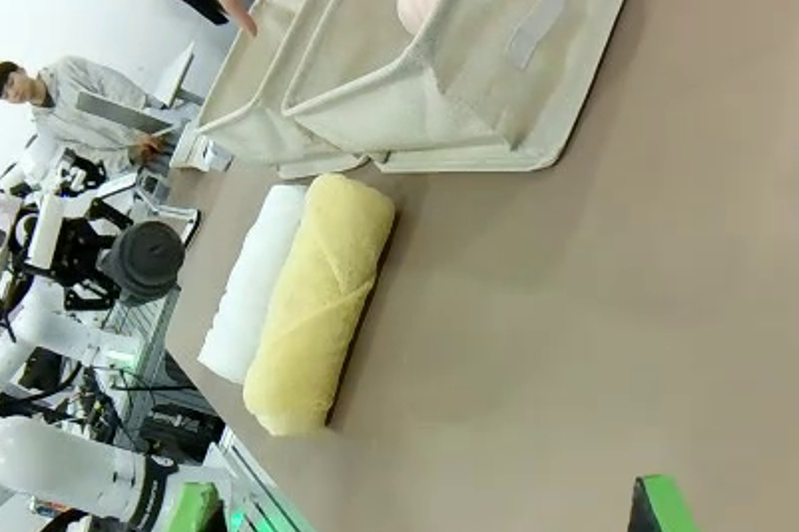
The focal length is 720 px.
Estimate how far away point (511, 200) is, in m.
0.507
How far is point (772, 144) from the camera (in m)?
0.341
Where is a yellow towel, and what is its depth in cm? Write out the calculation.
Location: (329, 269)
Endpoints: (274, 432), (358, 181)
Size in pixels = √((358 − 274)² + (432 − 181)²) = 265 px
True size ≈ 22.1 cm
Distance from the camera = focal length × true size / size in pixels = 720 × 22.1 / 265 = 60.0 cm
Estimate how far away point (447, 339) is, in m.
0.513
